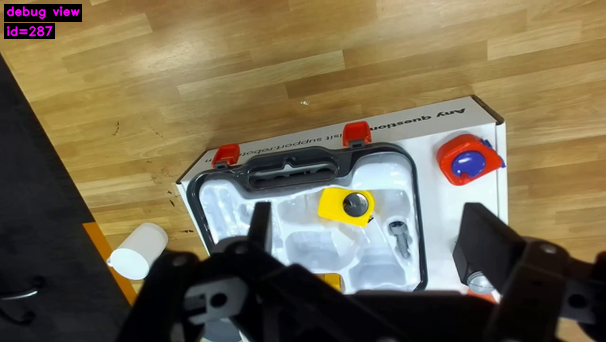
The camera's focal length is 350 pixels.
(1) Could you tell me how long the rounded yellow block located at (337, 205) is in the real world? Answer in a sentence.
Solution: Tip to tip, the rounded yellow block located at (337, 205) measures about 6.5 cm.
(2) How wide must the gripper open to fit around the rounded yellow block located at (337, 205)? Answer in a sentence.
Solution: The rounded yellow block located at (337, 205) is roughly 4.1 cm across.
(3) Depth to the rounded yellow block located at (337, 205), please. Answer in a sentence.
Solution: The photo places the rounded yellow block located at (337, 205) at a depth of 41.3 cm.
